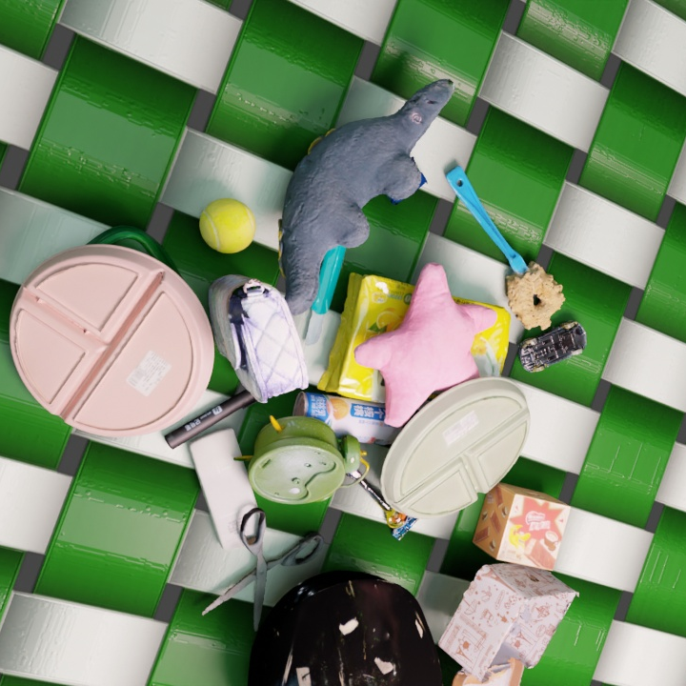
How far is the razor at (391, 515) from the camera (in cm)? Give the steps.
Opposite edges: (349, 473), (407, 533)
Actual span parallel to the image plane ≈ 11.1 cm
Apparent span = √((407 - 349)² + (533 - 473)²) = 83 px
Focal length ≈ 870 px
Depth = focal length × actual span / apparent span = 870 × 11.1 / 83 = 116.3 cm
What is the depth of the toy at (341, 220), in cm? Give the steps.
Opposite edges: (453, 80), (280, 268)
Actual span parallel to the image plane ≈ 30.8 cm
Apparent span = √((453 - 280)² + (268 - 80)²) = 255 px
Depth = focal length × actual span / apparent span = 870 × 30.8 / 255 = 105.1 cm
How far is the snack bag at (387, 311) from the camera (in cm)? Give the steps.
Opposite edges: (337, 324), (503, 367)
Actual span parallel to the image plane ≈ 22.3 cm
Apparent span = √((503 - 337)² + (367 - 324)²) = 171 px
Depth = focal length × actual span / apparent span = 870 × 22.3 / 171 = 113.5 cm
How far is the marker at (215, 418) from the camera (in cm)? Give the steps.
Opposite edges: (167, 442), (251, 393)
Actual span parallel to the image plane ≈ 12.0 cm
Apparent span = √((251 - 167)² + (442 - 393)²) = 97 px
Depth = focal length × actual span / apparent span = 870 × 12.0 / 97 = 107.6 cm
